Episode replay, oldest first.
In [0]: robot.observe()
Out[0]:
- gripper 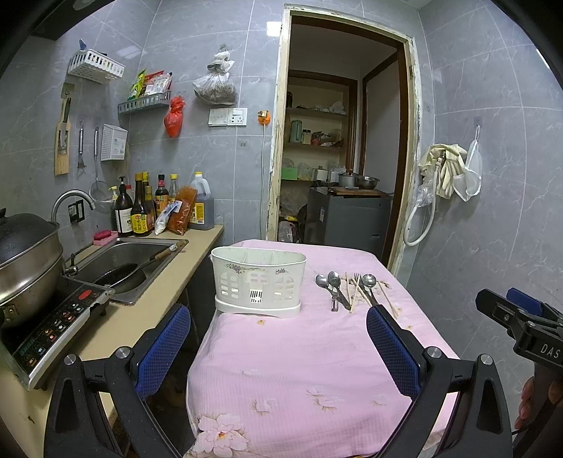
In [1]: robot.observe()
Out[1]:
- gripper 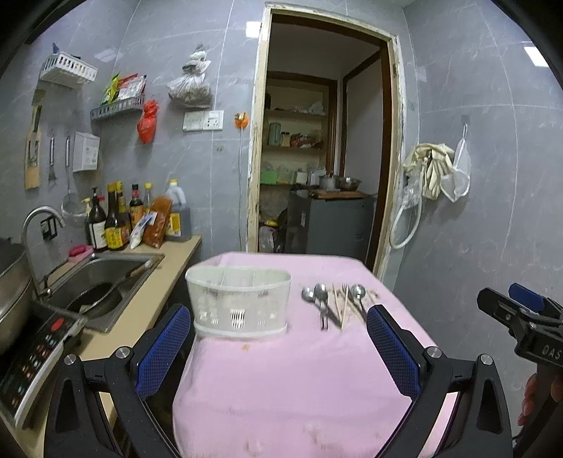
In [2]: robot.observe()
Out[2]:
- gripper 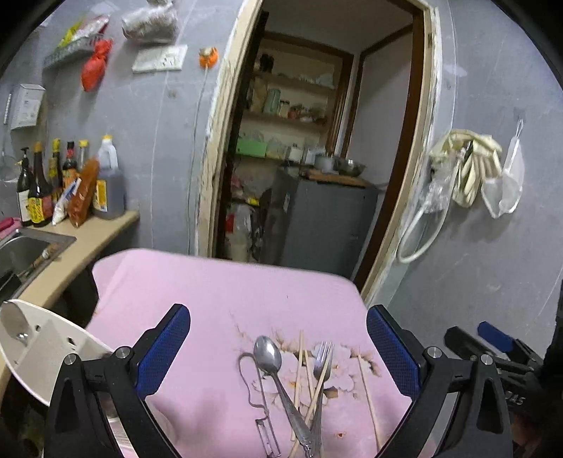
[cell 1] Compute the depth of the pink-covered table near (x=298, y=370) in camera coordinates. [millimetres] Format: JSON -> {"answer_mm": 303}
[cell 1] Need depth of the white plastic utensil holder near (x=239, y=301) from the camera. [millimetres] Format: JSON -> {"answer_mm": 338}
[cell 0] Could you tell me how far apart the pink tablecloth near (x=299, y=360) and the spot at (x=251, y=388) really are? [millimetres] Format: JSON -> {"answer_mm": 105}
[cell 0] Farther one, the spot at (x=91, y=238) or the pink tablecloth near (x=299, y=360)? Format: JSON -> {"answer": "spot at (x=91, y=238)"}
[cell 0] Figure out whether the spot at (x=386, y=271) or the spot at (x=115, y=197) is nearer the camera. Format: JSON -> {"answer": "spot at (x=386, y=271)"}
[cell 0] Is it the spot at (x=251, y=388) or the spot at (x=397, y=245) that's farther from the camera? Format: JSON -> {"answer": "spot at (x=397, y=245)"}
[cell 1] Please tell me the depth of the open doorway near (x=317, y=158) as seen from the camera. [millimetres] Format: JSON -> {"answer_mm": 2250}
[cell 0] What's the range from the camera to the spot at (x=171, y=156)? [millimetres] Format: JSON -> {"answer_mm": 890}
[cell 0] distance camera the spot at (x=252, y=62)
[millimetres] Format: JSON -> {"answer_mm": 784}
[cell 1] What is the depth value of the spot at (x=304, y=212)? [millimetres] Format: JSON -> {"answer_mm": 1435}
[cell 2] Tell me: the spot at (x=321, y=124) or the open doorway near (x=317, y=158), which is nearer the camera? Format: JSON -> {"answer": "open doorway near (x=317, y=158)"}
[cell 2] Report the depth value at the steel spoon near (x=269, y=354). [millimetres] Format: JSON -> {"answer_mm": 256}
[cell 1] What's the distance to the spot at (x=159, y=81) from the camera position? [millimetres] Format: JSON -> {"answer_mm": 695}
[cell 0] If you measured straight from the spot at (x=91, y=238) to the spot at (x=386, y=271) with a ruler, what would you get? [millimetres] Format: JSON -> {"answer_mm": 1140}
